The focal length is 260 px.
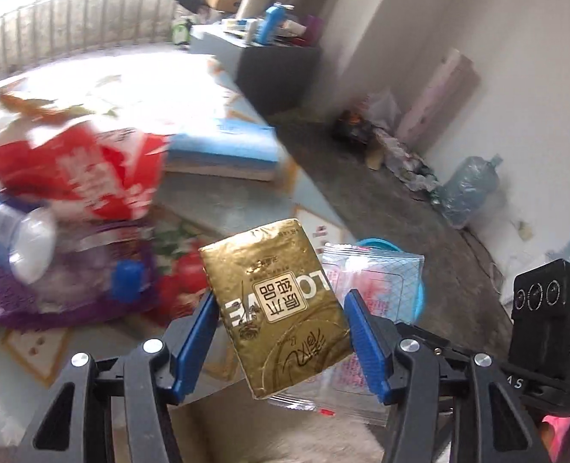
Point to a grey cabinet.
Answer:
(277, 65)

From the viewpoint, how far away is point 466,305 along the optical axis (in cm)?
97.9

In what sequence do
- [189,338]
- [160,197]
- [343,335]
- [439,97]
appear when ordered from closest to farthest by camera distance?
[189,338], [343,335], [160,197], [439,97]

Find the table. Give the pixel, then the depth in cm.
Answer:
[239, 198], 26.7 cm

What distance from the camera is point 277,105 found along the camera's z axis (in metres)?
1.264

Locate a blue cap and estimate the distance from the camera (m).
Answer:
[128,281], 0.161 m

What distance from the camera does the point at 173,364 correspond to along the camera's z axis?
6.7 cm

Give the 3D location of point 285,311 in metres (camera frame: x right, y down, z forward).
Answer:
(0.000, 0.033, 0.106)

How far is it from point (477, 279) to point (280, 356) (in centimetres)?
145.7

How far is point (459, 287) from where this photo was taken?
1.026 metres

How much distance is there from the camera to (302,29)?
1.002m

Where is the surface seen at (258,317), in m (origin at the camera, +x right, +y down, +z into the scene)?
(-0.011, 0.035, 0.104)

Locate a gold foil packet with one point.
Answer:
[282, 307]

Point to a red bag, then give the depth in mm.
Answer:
[80, 172], 138 mm

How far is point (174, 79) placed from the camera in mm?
371

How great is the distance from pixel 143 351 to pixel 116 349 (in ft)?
0.408

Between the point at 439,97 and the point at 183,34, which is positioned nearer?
the point at 439,97

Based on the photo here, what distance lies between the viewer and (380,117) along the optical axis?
1435 mm

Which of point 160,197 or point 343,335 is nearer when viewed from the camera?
point 343,335

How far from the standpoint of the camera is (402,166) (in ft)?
4.362

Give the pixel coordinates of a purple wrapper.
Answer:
(46, 318)

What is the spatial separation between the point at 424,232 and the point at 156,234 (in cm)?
122.6

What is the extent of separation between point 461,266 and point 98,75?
1544 mm
